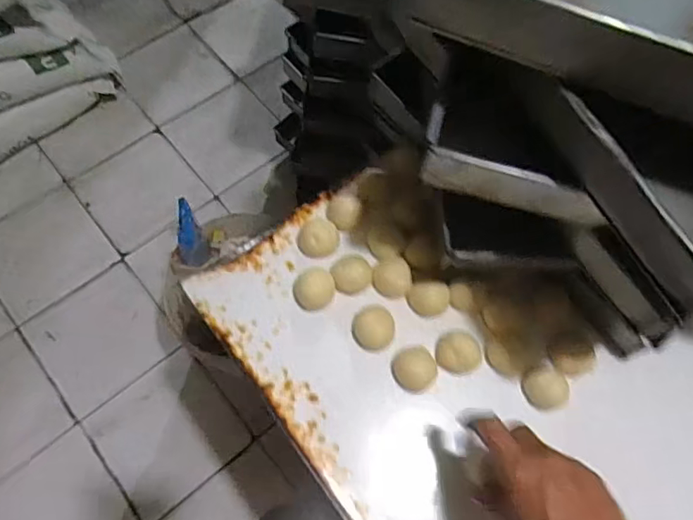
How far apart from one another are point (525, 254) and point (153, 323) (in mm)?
1048

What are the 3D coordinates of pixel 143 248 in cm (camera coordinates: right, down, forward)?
(-54.2, -3.1, 143.1)

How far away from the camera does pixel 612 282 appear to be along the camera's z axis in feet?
1.587

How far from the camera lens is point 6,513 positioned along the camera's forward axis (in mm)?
1227

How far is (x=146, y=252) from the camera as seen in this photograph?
143.1 centimetres

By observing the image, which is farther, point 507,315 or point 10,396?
point 10,396

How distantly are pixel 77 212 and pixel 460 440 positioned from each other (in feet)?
4.106

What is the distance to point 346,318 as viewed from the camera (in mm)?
599

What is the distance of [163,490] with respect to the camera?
4.034ft

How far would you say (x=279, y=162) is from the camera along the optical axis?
1.475m

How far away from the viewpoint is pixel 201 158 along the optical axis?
1.518m

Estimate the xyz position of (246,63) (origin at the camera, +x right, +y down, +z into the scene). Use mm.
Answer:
(-319, -628, 1717)

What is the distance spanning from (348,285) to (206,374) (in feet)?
2.678

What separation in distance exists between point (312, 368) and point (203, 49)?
1340 mm

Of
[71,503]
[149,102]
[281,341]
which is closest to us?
[281,341]

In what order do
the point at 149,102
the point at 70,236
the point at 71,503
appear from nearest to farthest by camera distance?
the point at 71,503
the point at 70,236
the point at 149,102

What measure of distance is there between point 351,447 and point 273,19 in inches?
58.37

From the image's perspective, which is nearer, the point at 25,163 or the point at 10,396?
the point at 10,396

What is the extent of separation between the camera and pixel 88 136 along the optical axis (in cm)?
150.3

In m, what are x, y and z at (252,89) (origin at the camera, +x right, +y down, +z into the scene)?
(-0.279, -0.505, 1.593)

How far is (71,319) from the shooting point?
1362 mm

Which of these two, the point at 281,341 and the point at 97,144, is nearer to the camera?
the point at 281,341

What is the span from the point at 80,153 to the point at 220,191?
403 mm
